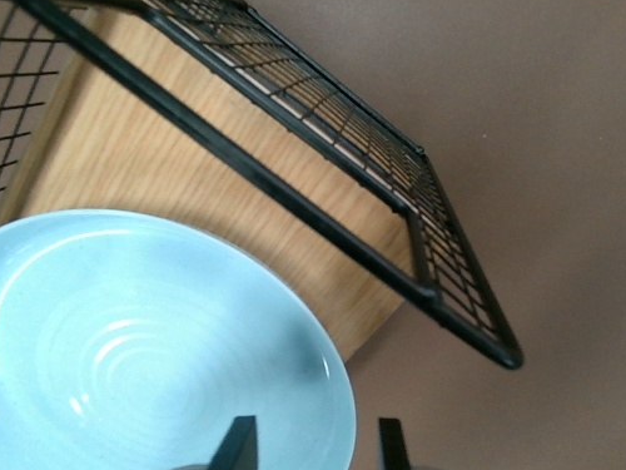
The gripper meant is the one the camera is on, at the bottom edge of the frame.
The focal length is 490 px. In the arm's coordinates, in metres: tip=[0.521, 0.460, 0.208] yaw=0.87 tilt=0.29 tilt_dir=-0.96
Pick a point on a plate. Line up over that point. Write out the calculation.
Plate: pixel (114, 335)
Spot straight below the gripper: (330, 388)
Error right in the picture ≈ -0.092 m
Error up in the picture ≈ 0.015 m
Picture right, in the arm's axes = (cos(yaw), sin(yaw)) = (cos(0.87), sin(0.87)) = (0.645, 0.764)
Picture up, in the arm's axes = (-sin(yaw), cos(yaw)) = (-0.764, 0.645)
Move = error right · picture right + error up · picture up = -0.092 · (0.645, 0.764) + 0.015 · (-0.764, 0.645) = (-0.071, -0.061) m
New position = tip + move = (0.521, 0.460) + (-0.071, -0.061) = (0.450, 0.399) m
Length of the move = √((-0.071)² + (-0.061)²) = 0.094 m
Lined up already (within 0.02 m)? 0.094 ≥ 0.02, so no
